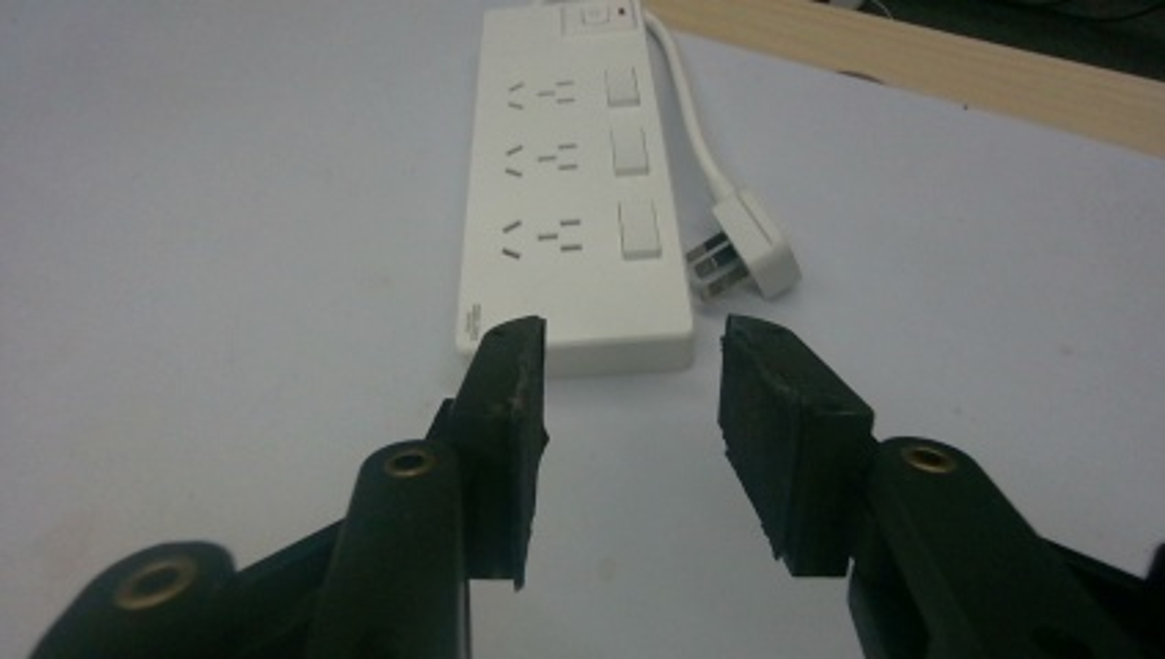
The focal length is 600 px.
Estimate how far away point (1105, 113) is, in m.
0.307
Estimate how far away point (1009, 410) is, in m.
0.209
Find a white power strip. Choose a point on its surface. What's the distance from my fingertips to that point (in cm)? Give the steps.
Where the fingertips would meet: at (628, 363), depth: about 11.2 cm
White power strip: at (572, 256), depth: about 22.9 cm
Ahead = object depth - fingertip depth = 22.9 - 11.2 = 11.7 cm
Right of the fingertips: about -1.2 cm
Down from the fingertips: about -3.4 cm
Straight-line distance = sqrt(ahead^2 + right^2 + down^2) = sqrt(11.7^2 + (-1.2)^2 + (-3.4)^2) = 12.2 cm
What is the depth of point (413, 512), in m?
0.063
